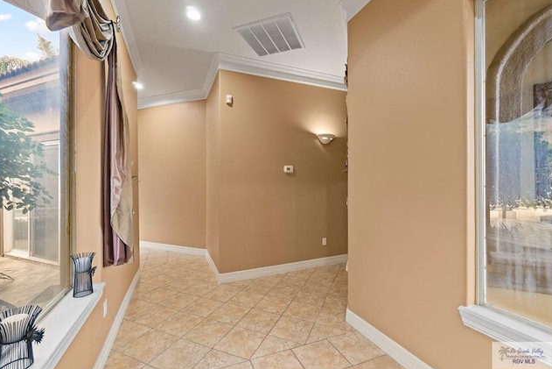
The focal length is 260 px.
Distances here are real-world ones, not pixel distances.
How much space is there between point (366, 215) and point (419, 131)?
30.8 inches

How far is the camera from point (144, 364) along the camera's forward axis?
1.81 metres

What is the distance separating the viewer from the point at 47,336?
1139mm

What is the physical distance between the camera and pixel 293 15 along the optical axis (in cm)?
247

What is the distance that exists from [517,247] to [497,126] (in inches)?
24.9

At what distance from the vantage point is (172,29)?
2669 millimetres

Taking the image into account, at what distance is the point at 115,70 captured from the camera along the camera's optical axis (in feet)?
6.51

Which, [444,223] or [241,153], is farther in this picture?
[241,153]

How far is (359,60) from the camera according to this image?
7.29 ft

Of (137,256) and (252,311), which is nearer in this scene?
(252,311)

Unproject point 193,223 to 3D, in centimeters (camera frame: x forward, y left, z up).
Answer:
(466, 149, -70)

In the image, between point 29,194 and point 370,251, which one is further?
point 370,251

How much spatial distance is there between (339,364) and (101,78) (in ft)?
8.85

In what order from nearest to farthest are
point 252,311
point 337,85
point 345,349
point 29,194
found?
point 29,194
point 345,349
point 252,311
point 337,85

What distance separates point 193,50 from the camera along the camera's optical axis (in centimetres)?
312

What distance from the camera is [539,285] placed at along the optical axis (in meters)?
1.20

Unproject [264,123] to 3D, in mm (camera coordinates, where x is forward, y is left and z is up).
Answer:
(3588, 159, 854)

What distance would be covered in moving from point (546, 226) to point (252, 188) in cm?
282

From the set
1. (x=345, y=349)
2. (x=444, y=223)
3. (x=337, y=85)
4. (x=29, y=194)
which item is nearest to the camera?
(x=29, y=194)

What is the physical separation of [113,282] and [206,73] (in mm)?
2966

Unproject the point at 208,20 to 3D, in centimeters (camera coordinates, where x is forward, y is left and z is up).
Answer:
(253, 66, 161)

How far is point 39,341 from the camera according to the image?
1005 millimetres

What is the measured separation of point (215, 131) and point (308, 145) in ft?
4.50
